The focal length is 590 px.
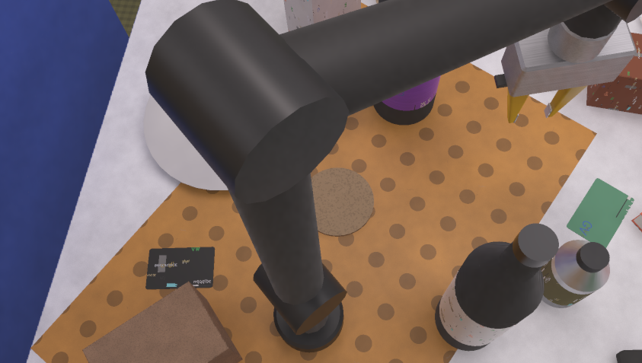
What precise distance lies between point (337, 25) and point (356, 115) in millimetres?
563

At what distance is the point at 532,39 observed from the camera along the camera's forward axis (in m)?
0.559

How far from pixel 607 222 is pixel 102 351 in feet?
2.060

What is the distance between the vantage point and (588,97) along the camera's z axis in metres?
0.830

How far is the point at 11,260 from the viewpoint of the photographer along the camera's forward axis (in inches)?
35.26

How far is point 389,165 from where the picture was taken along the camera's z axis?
80.8cm

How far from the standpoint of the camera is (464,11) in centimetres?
31.7

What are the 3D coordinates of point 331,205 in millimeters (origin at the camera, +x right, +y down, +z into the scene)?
(14, 32, 784)

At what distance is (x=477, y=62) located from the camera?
2.854 ft

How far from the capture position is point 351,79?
0.275 meters

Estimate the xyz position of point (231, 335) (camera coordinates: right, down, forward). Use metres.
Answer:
(-0.110, 0.188, 0.725)

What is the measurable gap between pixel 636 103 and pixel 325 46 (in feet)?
2.243

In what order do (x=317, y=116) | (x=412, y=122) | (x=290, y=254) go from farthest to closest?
(x=412, y=122), (x=290, y=254), (x=317, y=116)

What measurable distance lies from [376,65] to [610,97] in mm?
639

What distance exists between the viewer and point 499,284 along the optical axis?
1.665 ft

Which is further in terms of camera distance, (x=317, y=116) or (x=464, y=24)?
(x=464, y=24)

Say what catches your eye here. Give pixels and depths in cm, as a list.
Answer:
- card [600, 213]: 76.7 cm
- bottle [495, 288]: 51.3 cm

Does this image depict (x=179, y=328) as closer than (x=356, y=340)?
Yes
